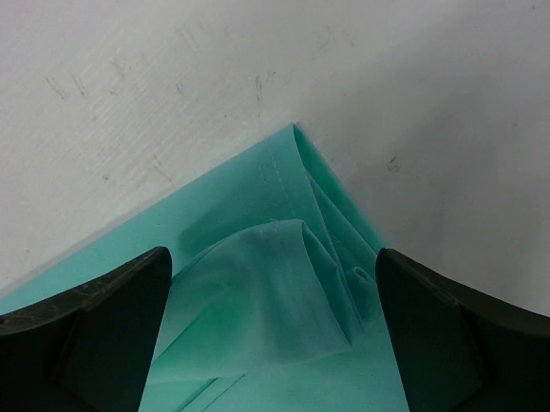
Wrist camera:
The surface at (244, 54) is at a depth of 16 centimetres.
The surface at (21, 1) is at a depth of 17 centimetres.
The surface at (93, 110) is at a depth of 17 centimetres.
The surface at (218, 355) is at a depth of 15 centimetres.
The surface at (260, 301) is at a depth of 14 centimetres.
